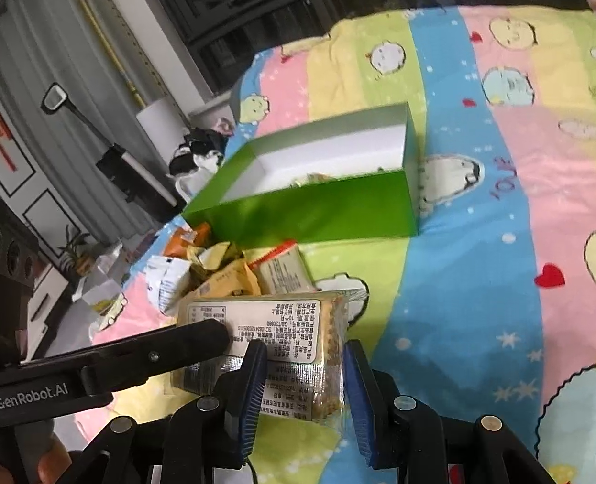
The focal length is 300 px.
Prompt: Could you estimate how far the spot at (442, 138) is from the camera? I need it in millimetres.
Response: 380 mm

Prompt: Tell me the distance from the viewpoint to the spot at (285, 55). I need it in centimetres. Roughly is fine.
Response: 62 cm

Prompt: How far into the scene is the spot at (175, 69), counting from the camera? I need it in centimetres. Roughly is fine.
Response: 115 cm

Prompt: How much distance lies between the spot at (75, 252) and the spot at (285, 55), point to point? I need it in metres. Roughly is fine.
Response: 2.15 m

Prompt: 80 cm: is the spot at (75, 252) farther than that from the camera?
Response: yes

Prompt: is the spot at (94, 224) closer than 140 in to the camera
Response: yes

